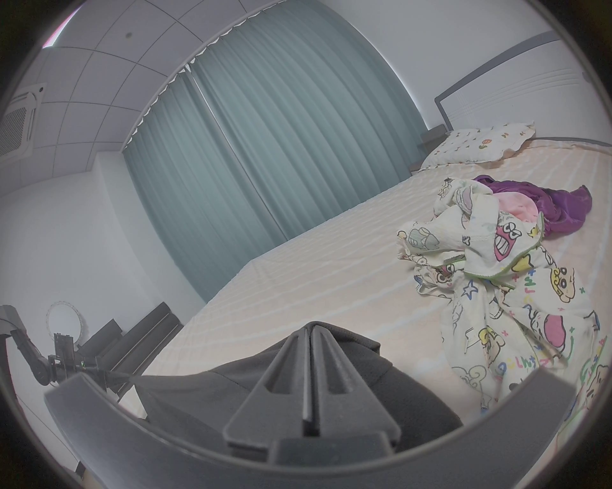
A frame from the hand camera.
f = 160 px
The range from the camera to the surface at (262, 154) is 55 inches.
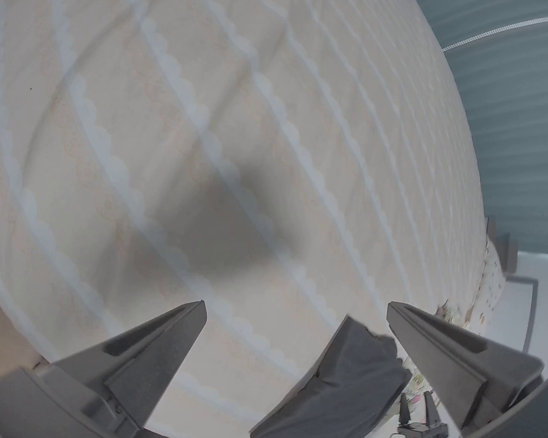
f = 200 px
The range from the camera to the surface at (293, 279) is 8 inches.
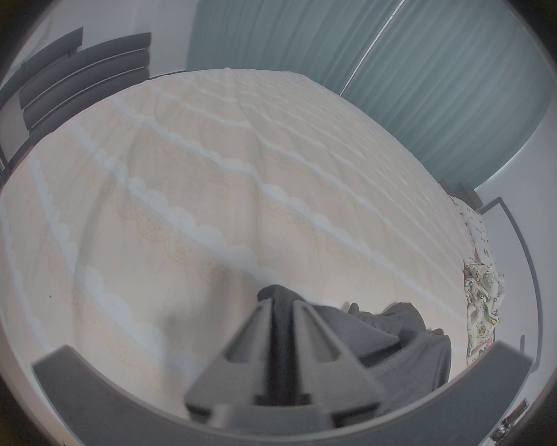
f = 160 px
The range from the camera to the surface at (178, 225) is 4 inches.
